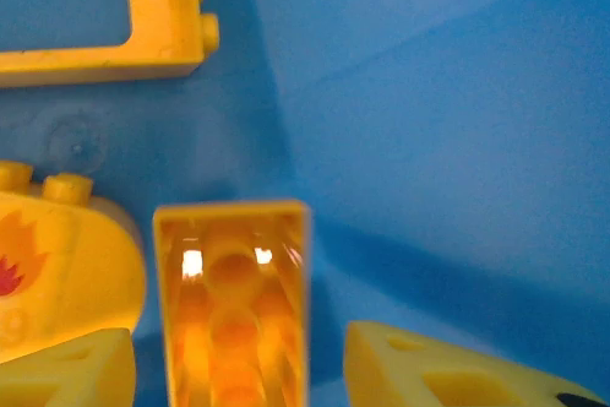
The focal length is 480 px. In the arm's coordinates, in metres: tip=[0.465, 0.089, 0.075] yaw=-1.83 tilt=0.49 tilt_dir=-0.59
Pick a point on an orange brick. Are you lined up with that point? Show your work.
Orange brick: at (233, 302)
Going straight down, the gripper lands at: (222, 313)
Error right in the image: about 0.004 m
Error up in the image: about 0.002 m
Image right, in the arm's axes = (cos(yaw), sin(yaw)) = (cos(-1.83), sin(-1.83)) = (-0.256, -0.967)
Image up, in the arm's axes = (-sin(yaw), cos(yaw)) = (0.967, -0.256)
Move = error right * image right + error up * image up = 0.004 * (-0.256, -0.967) + 0.002 * (0.967, -0.256) = (0.001, -0.004) m
New position = tip + move = (0.465, 0.089) + (0.001, -0.004) = (0.466, 0.085) m
Length of the move = sqrt(0.001^2 + (-0.004)^2) = 0.004 m
Lined up (within 0.02 m)? 0.004 < 0.02, so yes
